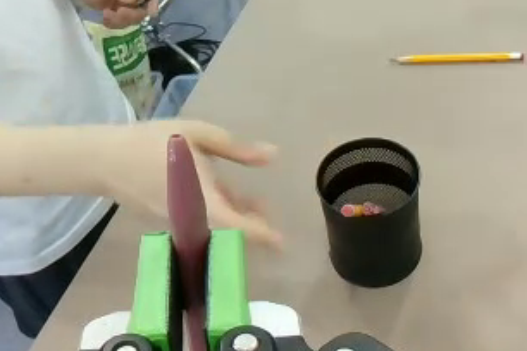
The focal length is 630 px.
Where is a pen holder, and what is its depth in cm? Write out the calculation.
Pixel: (367, 178)
Edges: (367, 139), (371, 286)
Size in pixels = sqrt((371 - 367)^2 + (286 - 139)^2) = 147 px
Actual size ≈ 12.5 cm
Distance from the camera = focal length * actual size / size in pixels = 630 * 12.5 / 147 = 53.6 cm
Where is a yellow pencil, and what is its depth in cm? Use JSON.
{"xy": [448, 57], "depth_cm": 68.8}
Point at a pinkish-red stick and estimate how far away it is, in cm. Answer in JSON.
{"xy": [183, 188], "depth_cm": 14.2}
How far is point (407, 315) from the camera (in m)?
0.48
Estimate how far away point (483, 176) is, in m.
0.56
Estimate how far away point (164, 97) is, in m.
2.04
